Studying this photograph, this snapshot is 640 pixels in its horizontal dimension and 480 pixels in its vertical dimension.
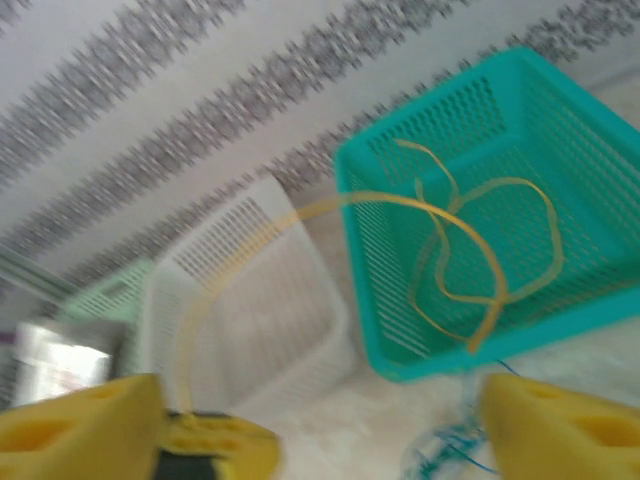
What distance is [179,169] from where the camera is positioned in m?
0.633

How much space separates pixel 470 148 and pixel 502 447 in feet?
1.653

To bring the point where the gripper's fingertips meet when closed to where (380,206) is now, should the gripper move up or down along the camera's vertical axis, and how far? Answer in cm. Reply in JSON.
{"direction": "up", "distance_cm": 8.6}

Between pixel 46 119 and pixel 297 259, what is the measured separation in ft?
1.379

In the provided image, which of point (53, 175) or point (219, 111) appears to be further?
point (53, 175)

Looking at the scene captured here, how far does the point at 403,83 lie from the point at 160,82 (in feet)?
1.071

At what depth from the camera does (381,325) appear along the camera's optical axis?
346 mm

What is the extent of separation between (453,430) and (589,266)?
0.653 ft

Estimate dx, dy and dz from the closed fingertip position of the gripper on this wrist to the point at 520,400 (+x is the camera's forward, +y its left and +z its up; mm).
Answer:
(-17, -39, 5)

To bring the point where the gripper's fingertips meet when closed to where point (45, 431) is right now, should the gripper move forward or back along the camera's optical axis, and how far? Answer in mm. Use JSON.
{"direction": "back", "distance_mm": 21}

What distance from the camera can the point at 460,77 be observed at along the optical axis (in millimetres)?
481

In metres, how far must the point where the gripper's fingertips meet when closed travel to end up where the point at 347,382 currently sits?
0.368

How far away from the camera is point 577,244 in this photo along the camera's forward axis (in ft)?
1.263

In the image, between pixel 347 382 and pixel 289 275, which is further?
pixel 289 275

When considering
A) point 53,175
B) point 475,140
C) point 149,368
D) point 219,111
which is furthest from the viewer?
point 53,175

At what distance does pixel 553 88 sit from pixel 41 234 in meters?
0.861

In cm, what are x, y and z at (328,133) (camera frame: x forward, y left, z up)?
(58.2, -1.2, 16.4)

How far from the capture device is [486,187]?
1.606 feet

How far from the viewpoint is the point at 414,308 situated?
42.2 cm

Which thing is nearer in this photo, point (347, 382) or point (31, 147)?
point (347, 382)

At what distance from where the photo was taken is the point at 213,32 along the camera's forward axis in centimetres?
47.9

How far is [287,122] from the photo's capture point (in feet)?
1.865

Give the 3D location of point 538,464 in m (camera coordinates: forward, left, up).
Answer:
(0.071, -0.040, -0.040)

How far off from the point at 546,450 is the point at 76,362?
0.642ft

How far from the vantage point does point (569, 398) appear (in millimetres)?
75

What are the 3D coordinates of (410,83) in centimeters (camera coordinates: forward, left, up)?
(52.4, -12.1, 21.5)

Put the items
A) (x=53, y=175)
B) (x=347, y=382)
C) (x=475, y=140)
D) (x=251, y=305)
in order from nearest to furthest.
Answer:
(x=347, y=382)
(x=475, y=140)
(x=251, y=305)
(x=53, y=175)
